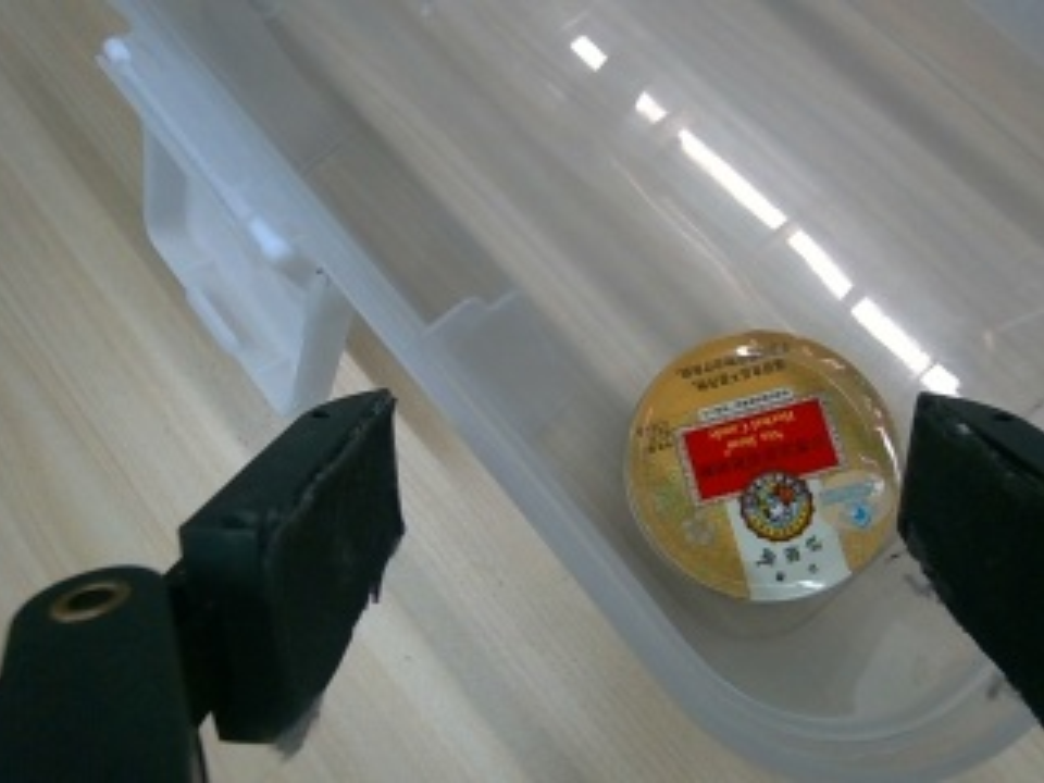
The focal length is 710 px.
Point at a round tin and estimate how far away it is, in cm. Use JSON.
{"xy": [761, 468], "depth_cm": 17.8}
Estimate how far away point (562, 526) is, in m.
0.207
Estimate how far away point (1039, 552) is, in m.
0.072
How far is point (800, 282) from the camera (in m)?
0.217
